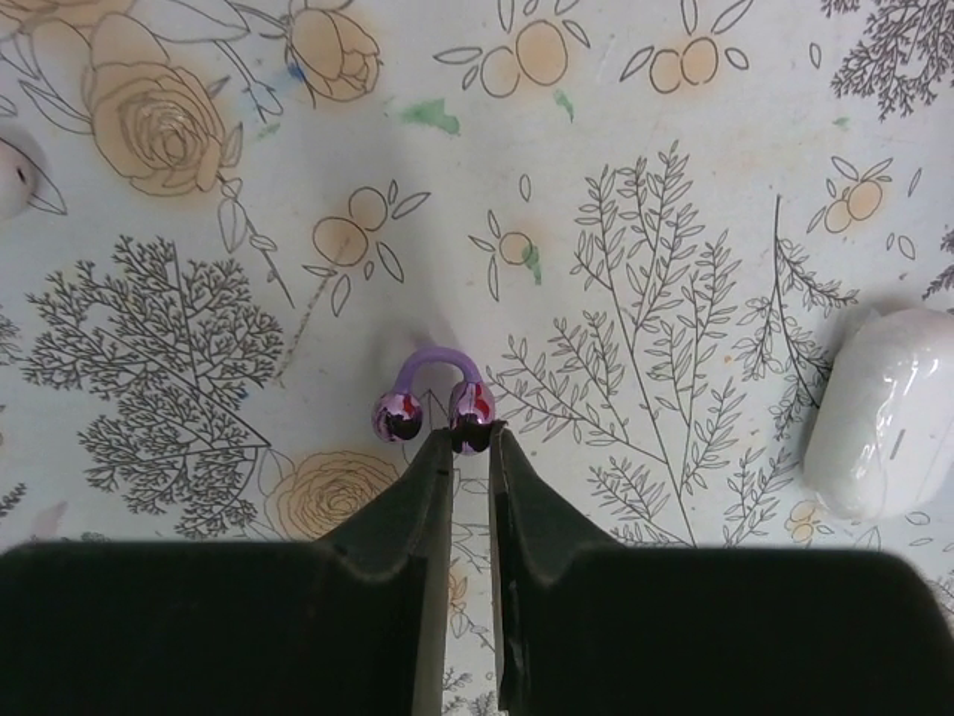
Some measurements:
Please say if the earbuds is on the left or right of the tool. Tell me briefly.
Left, judging by the image.
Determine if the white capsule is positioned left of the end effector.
No
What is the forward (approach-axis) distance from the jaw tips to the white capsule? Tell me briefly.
Approximately 1.0 cm.
